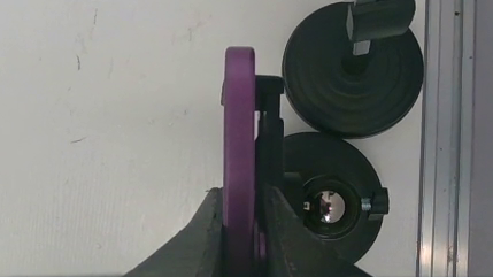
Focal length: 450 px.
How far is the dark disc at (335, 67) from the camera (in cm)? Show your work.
Actual size ≈ 11.2 cm
Endpoints: (286, 45), (414, 102)
Size in the image = sqrt((414 - 286)^2 + (102 - 45)^2) = 140 px
Depth = focal length * actual size / size in the image = 450 * 11.2 / 140 = 36.0 cm
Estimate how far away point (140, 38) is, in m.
0.388
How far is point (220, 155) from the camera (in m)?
0.370
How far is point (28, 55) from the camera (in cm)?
39.5
